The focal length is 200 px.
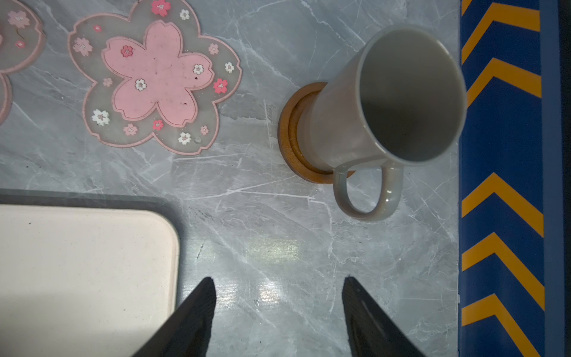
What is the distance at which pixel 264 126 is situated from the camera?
22.4 centimetres

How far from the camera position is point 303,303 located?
8.95 inches

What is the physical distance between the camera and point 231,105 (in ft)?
0.71

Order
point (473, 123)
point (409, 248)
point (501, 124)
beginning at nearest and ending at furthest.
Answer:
point (409, 248)
point (501, 124)
point (473, 123)

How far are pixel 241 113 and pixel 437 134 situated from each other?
17.4cm

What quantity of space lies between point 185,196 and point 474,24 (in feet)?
1.68

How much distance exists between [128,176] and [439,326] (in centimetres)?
41.1

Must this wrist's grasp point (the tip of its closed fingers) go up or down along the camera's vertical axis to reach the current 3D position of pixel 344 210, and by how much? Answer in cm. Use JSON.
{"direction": "up", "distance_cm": 1.9}

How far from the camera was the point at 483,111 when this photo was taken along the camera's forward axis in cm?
31.7

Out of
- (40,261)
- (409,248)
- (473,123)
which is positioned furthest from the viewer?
(473,123)

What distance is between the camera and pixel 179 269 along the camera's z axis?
0.20m

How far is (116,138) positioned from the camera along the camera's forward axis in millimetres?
191

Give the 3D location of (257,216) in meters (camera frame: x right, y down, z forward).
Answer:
(-0.024, 0.045, 0.219)

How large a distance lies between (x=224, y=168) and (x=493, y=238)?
0.40 m

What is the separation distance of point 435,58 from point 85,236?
31.0 cm

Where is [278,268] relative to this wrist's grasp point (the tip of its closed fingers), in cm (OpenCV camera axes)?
(0.1, 4.9, 12.8)

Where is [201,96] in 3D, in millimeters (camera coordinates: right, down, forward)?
(-80, -74, 209)

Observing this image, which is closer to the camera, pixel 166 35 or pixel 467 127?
pixel 166 35

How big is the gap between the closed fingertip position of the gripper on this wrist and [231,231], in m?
0.13

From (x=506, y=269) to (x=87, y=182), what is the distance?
519 mm

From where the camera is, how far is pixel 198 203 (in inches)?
8.12

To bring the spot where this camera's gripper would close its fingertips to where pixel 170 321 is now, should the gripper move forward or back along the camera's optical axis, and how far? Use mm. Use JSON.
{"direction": "back", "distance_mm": 27}

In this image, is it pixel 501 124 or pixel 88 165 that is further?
pixel 501 124

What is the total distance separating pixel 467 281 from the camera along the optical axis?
0.33m

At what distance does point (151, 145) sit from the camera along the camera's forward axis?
7.81 inches

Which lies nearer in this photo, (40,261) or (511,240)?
(40,261)

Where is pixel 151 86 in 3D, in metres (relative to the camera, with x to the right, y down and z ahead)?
(-0.125, -0.080, 0.198)
